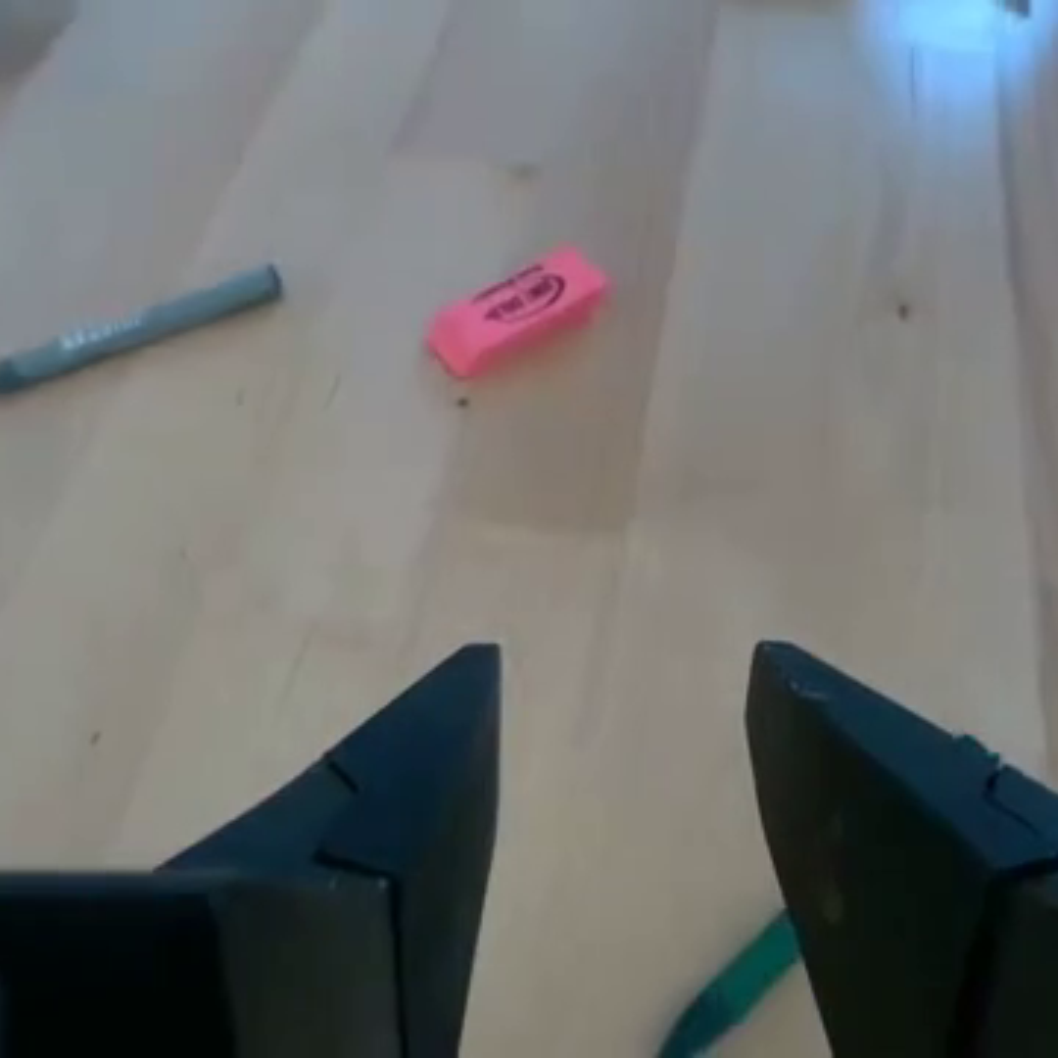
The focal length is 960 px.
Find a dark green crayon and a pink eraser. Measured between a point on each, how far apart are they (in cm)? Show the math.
Dark green crayon: at (753, 971), depth ≈ 17.9 cm
Pink eraser: at (545, 298), depth ≈ 26.4 cm
Difference in the image plane ≈ 15.3 cm
Depth difference = 26.4 - 17.9 = 8.5 cm
Distance = √(difference in the image plane² + depth difference²) = √(15.3² + 8.5²) = 17.5 cm
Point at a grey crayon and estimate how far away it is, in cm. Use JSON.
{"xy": [245, 292], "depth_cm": 27.2}
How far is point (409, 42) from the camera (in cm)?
34.1
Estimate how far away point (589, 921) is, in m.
0.187
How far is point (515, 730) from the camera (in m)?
0.207
